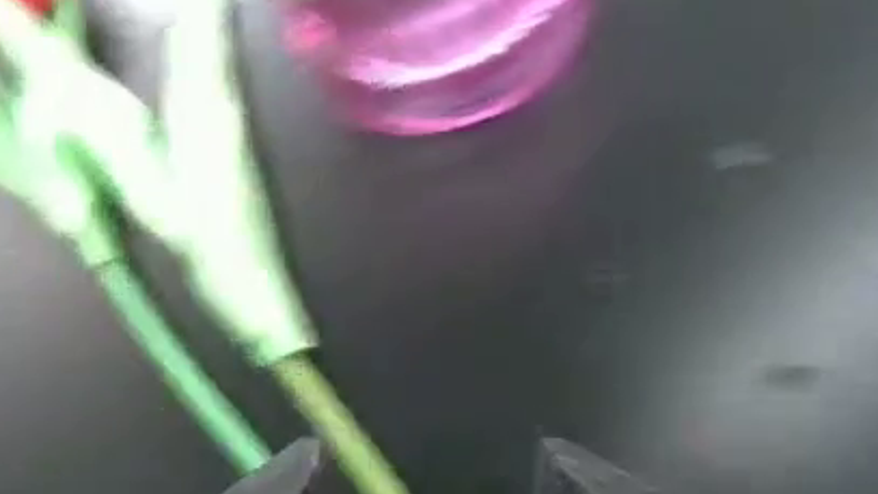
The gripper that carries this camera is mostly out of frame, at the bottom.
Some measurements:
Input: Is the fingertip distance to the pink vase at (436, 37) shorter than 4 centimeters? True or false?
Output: False
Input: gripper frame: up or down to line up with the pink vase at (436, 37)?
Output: Up
